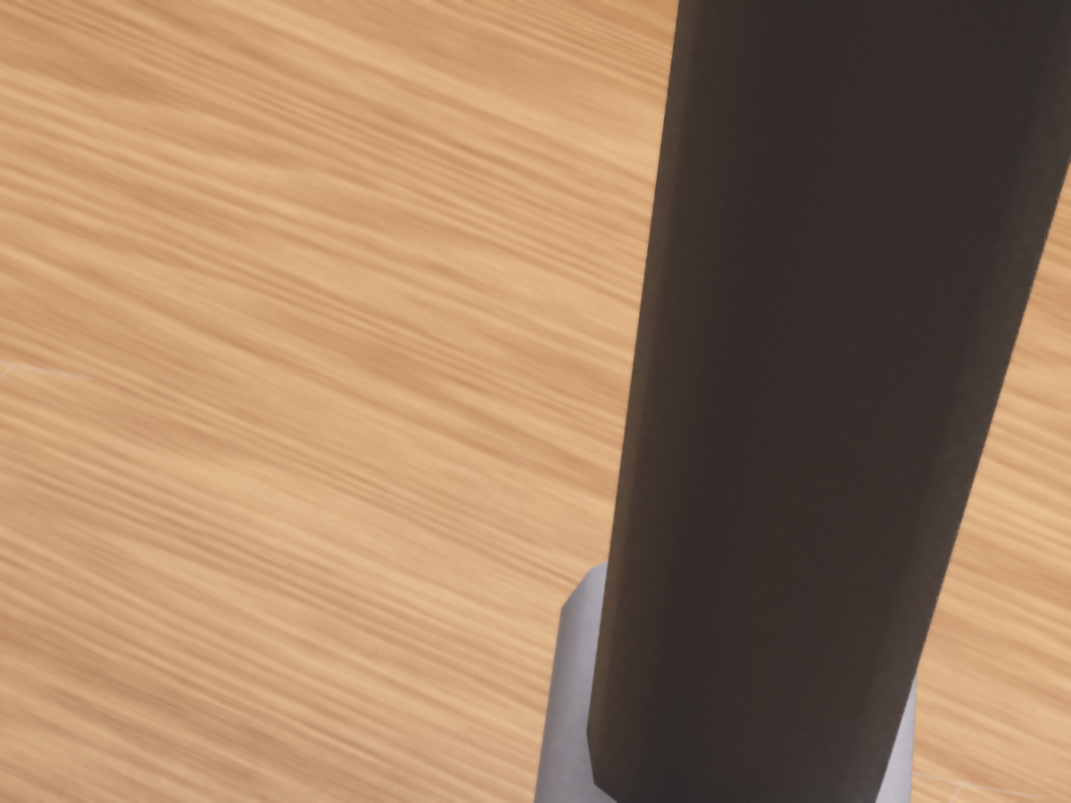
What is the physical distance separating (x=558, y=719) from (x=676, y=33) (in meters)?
0.230

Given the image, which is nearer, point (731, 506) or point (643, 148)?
point (731, 506)

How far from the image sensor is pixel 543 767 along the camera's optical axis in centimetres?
62.5

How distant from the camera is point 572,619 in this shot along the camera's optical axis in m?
0.641

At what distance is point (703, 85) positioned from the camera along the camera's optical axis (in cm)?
42.1

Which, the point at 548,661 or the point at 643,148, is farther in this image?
the point at 643,148

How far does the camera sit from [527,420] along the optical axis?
0.857m

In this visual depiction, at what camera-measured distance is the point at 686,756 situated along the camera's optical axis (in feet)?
1.817

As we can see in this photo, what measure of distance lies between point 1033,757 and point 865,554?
1.106ft

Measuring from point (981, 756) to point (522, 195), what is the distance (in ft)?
0.781

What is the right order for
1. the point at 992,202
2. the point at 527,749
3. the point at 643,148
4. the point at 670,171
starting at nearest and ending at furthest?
the point at 992,202, the point at 670,171, the point at 527,749, the point at 643,148

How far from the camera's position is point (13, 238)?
0.874 m

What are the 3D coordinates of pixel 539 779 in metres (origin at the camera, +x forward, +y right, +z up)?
(0.625, 0.001, -0.084)

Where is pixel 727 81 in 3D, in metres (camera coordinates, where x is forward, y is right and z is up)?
(0.414, 0.028, 0.047)

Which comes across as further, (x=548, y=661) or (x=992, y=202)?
(x=548, y=661)

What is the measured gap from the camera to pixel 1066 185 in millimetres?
942

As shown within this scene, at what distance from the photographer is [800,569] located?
0.493 metres

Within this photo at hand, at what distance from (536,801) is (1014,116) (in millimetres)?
262

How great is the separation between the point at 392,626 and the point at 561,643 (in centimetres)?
17.1

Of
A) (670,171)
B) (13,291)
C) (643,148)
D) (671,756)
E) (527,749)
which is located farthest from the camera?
(643,148)

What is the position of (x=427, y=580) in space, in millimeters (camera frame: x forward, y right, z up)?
(819, -32, -52)

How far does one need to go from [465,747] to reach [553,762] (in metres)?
0.172

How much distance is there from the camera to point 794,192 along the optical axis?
419mm
